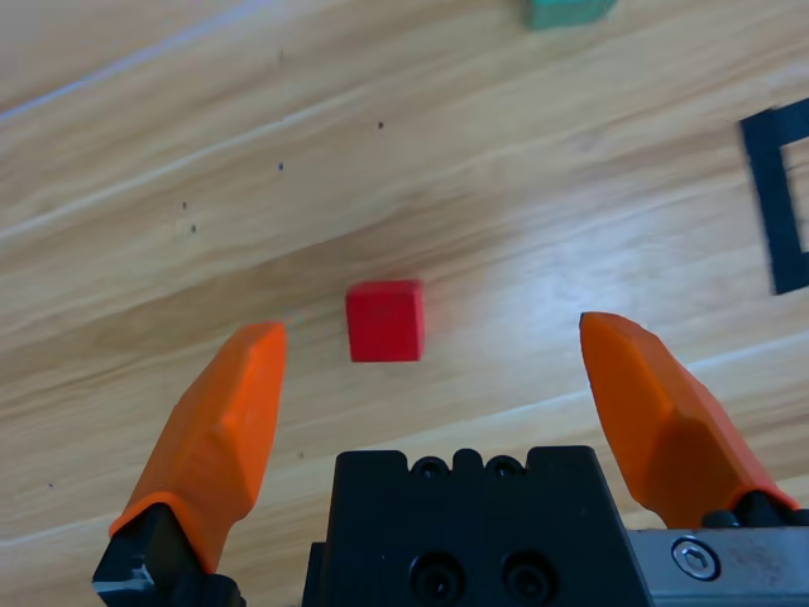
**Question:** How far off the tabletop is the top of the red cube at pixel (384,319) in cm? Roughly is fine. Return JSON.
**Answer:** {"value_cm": 4}

